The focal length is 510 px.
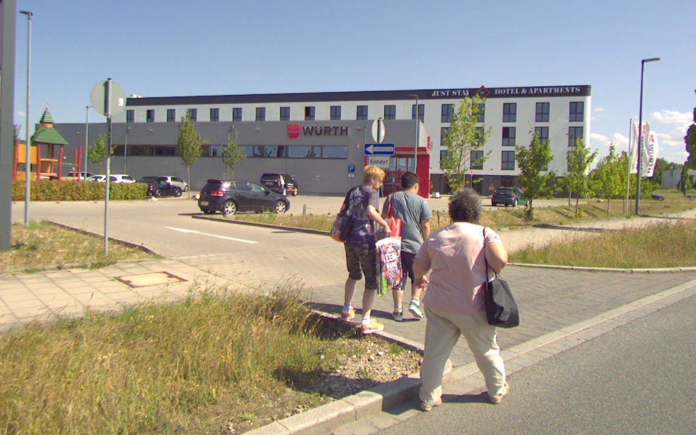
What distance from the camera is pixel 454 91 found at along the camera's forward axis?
238ft

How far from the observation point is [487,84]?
72.2m

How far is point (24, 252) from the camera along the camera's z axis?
7976 millimetres

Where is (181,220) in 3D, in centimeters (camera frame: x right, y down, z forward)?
(-572, 9, 1697)

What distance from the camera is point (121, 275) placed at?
7.07m

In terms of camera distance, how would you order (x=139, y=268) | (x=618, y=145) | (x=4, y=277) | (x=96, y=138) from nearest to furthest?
1. (x=4, y=277)
2. (x=139, y=268)
3. (x=618, y=145)
4. (x=96, y=138)

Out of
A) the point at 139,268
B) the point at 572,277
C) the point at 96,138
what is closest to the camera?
the point at 139,268

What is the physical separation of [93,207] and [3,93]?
16.0 m

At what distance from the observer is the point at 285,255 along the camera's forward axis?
9.46 meters

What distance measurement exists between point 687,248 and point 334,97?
224ft

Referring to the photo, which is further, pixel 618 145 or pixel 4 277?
pixel 618 145

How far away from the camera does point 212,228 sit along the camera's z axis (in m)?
14.3

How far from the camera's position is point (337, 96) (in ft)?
250

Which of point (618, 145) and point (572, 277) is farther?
point (618, 145)

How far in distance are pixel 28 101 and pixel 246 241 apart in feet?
27.1

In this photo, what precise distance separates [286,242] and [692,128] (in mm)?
13804

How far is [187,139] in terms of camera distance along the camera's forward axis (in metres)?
33.4

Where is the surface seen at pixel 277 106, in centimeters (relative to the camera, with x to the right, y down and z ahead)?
(-1108, -1669, 7846)

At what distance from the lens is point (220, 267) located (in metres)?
7.97

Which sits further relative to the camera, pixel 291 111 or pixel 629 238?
pixel 291 111

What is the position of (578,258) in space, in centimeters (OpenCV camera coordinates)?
(433, 73, 1030)

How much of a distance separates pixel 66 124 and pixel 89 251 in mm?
52434

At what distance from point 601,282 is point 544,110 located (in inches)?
2658
